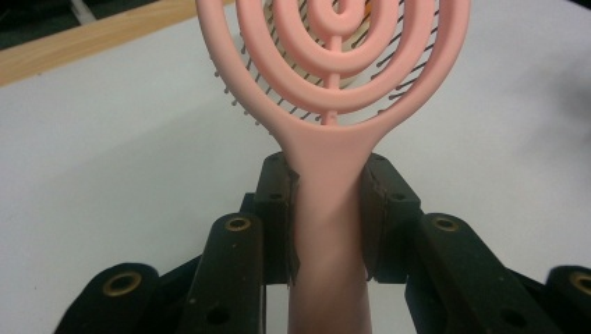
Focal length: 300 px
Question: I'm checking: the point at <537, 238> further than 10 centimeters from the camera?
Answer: yep

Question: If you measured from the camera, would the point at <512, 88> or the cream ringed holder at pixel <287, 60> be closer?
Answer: cream ringed holder at pixel <287, 60>

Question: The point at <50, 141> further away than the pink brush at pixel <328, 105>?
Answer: yep

